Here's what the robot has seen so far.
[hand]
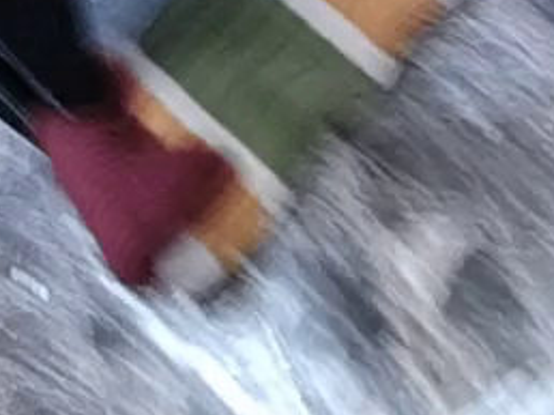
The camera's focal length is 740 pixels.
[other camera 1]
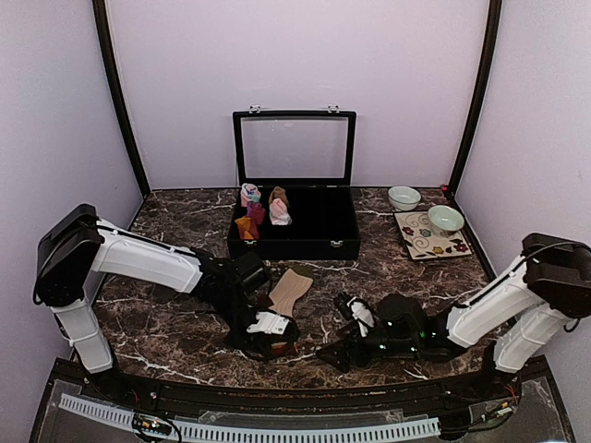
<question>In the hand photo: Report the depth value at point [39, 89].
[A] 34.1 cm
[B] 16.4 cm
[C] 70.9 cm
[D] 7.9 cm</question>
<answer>[B] 16.4 cm</answer>
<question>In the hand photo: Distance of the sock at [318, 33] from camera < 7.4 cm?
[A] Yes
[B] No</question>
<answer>[B] No</answer>
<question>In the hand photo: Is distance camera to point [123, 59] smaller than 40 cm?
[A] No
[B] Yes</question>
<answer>[B] Yes</answer>
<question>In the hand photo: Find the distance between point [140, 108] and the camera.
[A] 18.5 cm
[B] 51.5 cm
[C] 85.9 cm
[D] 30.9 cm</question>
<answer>[A] 18.5 cm</answer>
